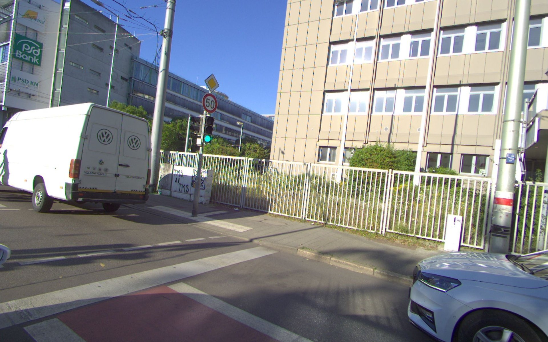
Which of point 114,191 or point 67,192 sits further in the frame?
point 114,191

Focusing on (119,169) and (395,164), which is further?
(395,164)

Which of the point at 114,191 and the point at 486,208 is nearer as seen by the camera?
the point at 114,191

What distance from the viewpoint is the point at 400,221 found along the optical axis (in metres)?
8.34

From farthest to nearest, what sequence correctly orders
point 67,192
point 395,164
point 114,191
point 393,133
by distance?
point 393,133 > point 395,164 > point 114,191 > point 67,192

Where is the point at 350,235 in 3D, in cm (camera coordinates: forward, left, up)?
(813, -216, -159)

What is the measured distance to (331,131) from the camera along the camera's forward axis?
27.1 m

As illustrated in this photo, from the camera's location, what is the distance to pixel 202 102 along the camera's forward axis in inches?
325

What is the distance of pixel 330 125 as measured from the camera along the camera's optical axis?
27.3 m

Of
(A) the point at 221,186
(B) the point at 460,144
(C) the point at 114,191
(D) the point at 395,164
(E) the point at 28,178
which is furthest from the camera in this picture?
(B) the point at 460,144

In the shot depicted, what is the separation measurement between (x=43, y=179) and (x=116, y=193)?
2.13 meters

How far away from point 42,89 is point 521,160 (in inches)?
2437

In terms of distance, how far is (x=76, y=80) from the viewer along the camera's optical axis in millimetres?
46929

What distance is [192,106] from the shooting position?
70.7 metres

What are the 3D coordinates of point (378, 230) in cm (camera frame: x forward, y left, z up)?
(857, -314, -154)

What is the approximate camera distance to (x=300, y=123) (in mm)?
28669

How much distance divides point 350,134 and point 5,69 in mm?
52023

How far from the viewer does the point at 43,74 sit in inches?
1850

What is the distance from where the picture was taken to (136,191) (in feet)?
22.8

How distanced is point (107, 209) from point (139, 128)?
9.74 feet

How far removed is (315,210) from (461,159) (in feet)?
59.8

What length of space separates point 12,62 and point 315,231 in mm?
57851

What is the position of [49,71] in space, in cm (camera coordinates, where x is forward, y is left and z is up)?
(4774, 3823, 1747)
